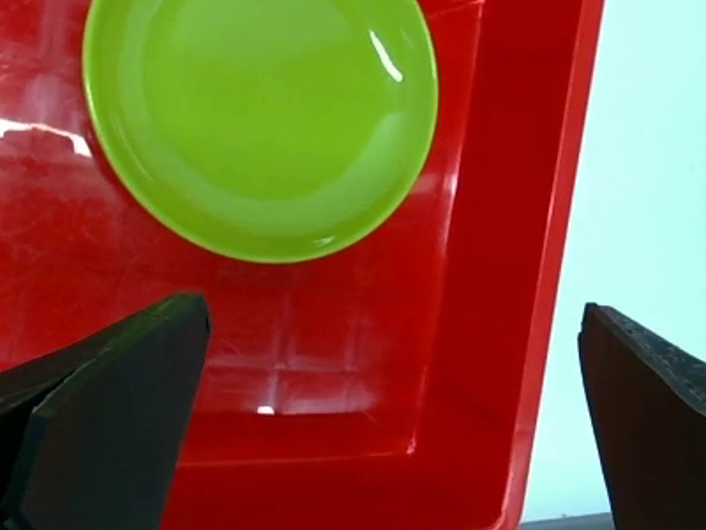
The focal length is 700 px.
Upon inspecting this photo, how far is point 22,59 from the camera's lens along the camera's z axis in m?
0.280

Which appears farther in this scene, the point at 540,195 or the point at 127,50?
the point at 540,195

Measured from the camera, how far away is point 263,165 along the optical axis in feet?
0.968

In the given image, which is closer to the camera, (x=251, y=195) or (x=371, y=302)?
(x=251, y=195)

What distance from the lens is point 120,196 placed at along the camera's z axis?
0.988 feet

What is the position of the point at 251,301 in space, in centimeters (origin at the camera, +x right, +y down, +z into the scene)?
(-4.7, 1.7, 33.1)

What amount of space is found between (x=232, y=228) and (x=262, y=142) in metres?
0.040

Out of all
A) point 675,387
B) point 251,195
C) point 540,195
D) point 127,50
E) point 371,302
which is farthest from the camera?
point 371,302

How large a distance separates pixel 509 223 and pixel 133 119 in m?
0.173

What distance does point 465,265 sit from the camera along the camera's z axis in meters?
0.357

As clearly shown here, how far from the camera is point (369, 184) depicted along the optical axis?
312 mm

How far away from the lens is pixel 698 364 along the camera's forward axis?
10.0 cm

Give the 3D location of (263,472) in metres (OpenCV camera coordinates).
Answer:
(-0.042, 0.099, 0.340)

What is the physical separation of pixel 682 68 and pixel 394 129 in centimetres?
23.6

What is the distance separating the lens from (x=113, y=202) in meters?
0.300

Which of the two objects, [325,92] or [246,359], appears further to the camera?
[246,359]

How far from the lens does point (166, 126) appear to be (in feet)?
0.899

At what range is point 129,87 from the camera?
265mm

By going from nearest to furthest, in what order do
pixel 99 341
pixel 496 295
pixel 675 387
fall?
pixel 675 387 → pixel 99 341 → pixel 496 295

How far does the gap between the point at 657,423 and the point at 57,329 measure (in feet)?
0.858

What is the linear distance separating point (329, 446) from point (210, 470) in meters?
0.060

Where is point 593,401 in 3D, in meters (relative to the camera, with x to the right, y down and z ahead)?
(0.047, 0.027, 0.132)
